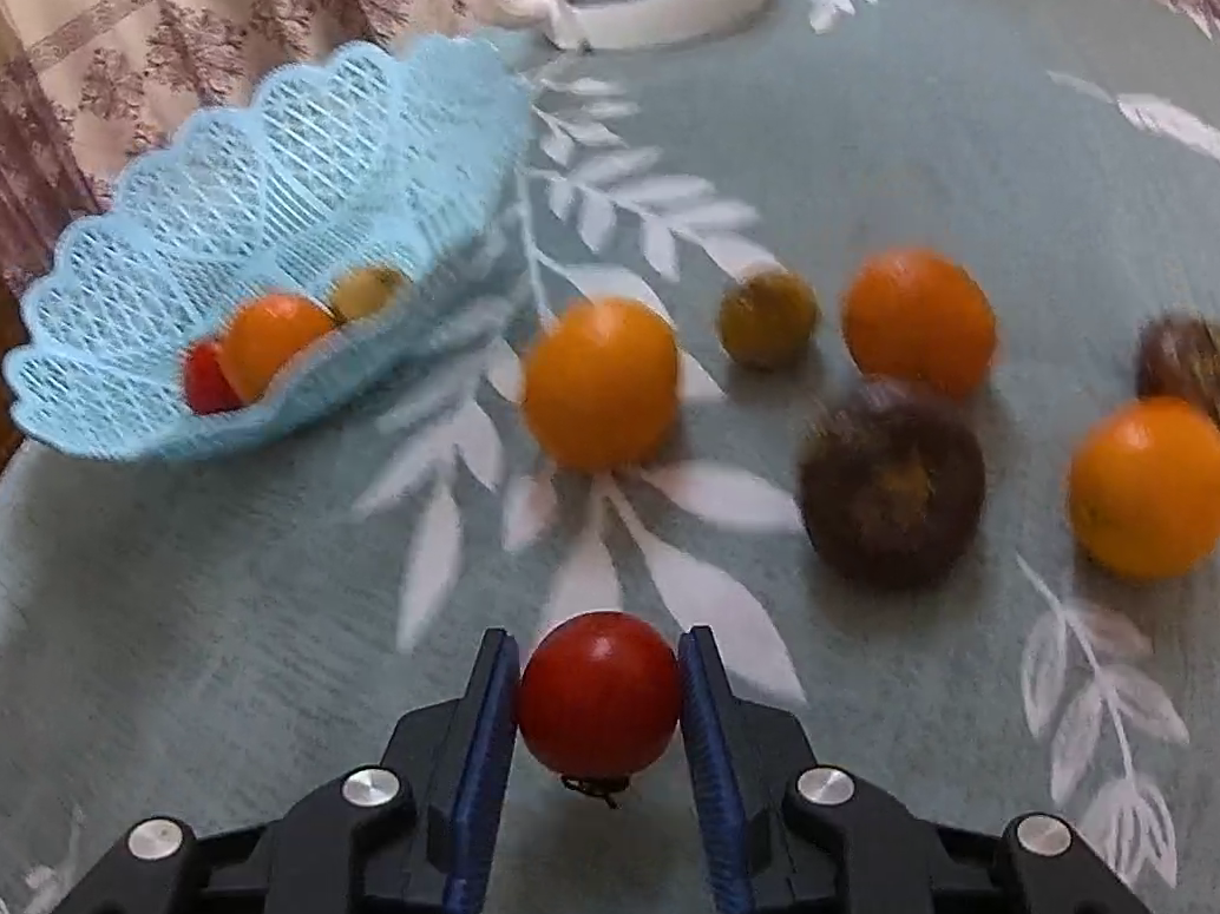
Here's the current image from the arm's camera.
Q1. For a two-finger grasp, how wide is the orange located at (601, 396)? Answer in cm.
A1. Around 4 cm, I'd say.

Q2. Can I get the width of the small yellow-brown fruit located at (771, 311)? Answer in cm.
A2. That'd be about 3 cm.

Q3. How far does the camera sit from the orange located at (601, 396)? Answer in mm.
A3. Somewhere near 164 mm.

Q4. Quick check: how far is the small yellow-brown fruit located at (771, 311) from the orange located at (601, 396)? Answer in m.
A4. My estimate is 0.05 m.

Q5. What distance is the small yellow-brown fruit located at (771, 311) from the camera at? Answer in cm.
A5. About 18 cm.

